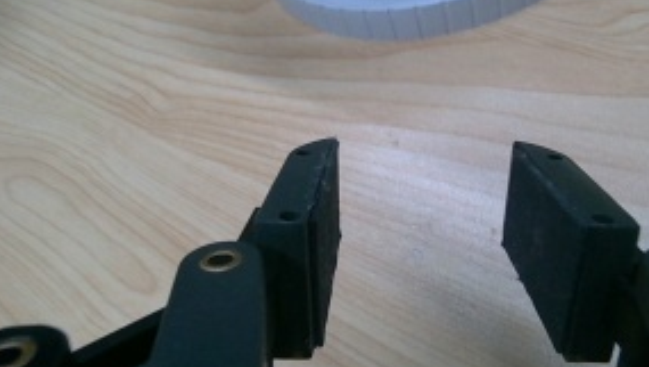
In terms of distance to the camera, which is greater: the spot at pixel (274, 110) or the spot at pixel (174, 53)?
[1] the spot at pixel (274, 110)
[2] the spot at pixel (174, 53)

[2] the spot at pixel (174, 53)

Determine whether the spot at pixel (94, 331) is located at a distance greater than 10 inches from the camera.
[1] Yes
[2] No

[2] No

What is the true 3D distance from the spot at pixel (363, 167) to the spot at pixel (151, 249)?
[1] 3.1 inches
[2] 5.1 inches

[1] 3.1 inches

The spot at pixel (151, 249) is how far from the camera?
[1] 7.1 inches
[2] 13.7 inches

[1] 7.1 inches

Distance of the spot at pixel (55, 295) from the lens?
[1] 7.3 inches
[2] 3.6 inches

[1] 7.3 inches

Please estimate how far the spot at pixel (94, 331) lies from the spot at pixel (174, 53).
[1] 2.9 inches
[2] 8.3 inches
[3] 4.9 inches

[3] 4.9 inches

